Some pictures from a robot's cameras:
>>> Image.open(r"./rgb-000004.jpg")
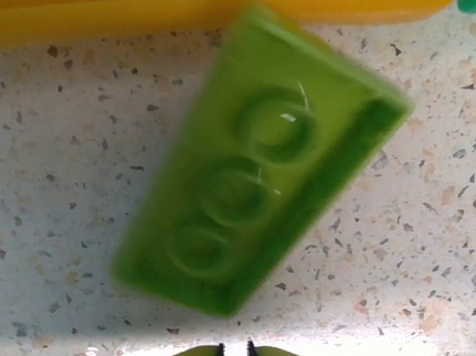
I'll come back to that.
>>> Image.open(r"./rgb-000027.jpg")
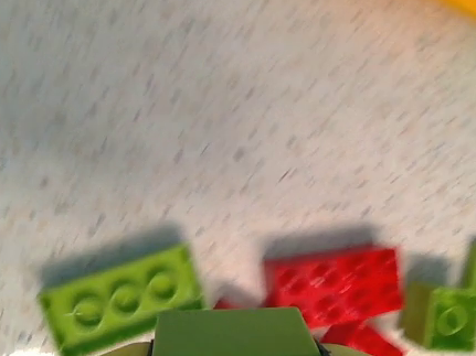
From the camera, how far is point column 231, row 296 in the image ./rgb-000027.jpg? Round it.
From where the picture was taken, point column 231, row 296 in the image ./rgb-000027.jpg is about 20 cm away.

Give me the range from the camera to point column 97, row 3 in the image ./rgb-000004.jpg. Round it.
From where the picture was taken, point column 97, row 3 in the image ./rgb-000004.jpg is about 7 cm away.

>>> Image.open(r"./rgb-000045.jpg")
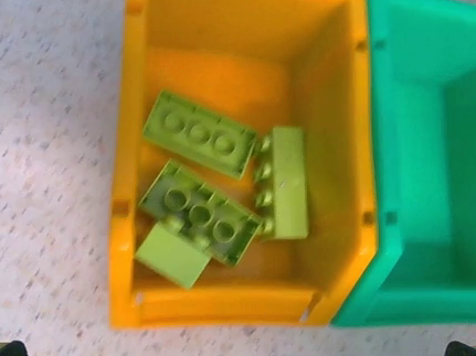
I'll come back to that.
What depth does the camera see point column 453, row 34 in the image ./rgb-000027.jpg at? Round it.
Along the camera's viewing axis, point column 453, row 34 in the image ./rgb-000027.jpg is 24 cm out.

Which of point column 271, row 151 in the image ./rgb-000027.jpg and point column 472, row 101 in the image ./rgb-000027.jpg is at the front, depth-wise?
For point column 271, row 151 in the image ./rgb-000027.jpg versus point column 472, row 101 in the image ./rgb-000027.jpg, closer to the camera is point column 271, row 151 in the image ./rgb-000027.jpg.

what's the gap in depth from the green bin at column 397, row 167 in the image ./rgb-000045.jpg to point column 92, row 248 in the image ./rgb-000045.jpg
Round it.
The additional distance from the camera to point column 92, row 248 in the image ./rgb-000045.jpg, beyond the green bin at column 397, row 167 in the image ./rgb-000045.jpg, is 3 cm.

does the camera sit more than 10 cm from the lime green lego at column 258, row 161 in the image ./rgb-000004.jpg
No.

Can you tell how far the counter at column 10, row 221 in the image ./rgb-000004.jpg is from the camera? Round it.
Looking through the camera, the counter at column 10, row 221 in the image ./rgb-000004.jpg is about 10 cm away.

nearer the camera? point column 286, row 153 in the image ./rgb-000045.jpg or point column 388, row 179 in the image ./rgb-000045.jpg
Comparing how far point column 286, row 153 in the image ./rgb-000045.jpg and point column 388, row 179 in the image ./rgb-000045.jpg are from the camera, the nearer is point column 388, row 179 in the image ./rgb-000045.jpg.

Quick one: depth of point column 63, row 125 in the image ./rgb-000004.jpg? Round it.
The estimated depth of point column 63, row 125 in the image ./rgb-000004.jpg from the camera is 10 cm.

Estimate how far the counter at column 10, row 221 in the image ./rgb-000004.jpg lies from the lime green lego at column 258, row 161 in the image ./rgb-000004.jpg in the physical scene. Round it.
Measured point to point, the lime green lego at column 258, row 161 in the image ./rgb-000004.jpg and the counter at column 10, row 221 in the image ./rgb-000004.jpg are 7 cm apart.

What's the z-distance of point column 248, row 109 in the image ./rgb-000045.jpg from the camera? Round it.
Point column 248, row 109 in the image ./rgb-000045.jpg is at a depth of 28 cm.

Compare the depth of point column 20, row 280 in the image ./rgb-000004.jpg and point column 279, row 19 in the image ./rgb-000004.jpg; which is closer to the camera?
The nearer to the camera, of point column 20, row 280 in the image ./rgb-000004.jpg and point column 279, row 19 in the image ./rgb-000004.jpg, is point column 279, row 19 in the image ./rgb-000004.jpg.

